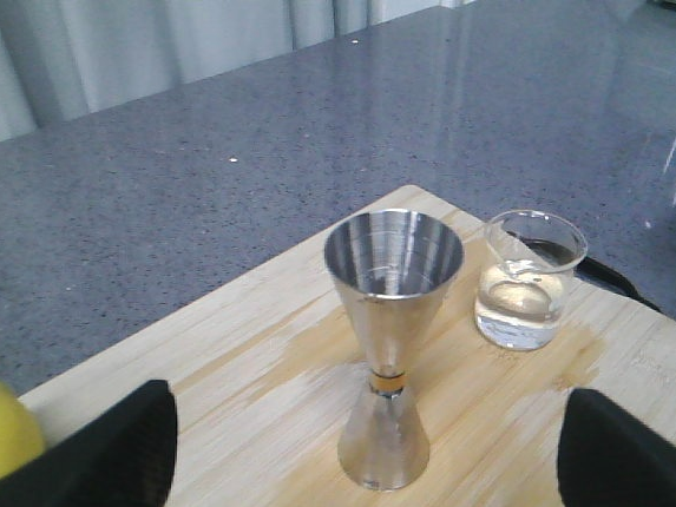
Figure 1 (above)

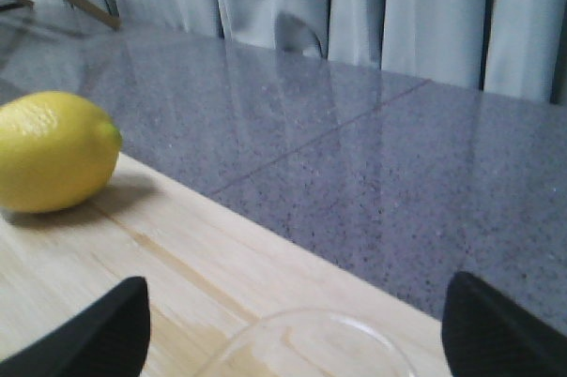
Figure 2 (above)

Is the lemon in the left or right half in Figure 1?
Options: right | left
left

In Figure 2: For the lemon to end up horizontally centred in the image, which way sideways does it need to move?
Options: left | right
right

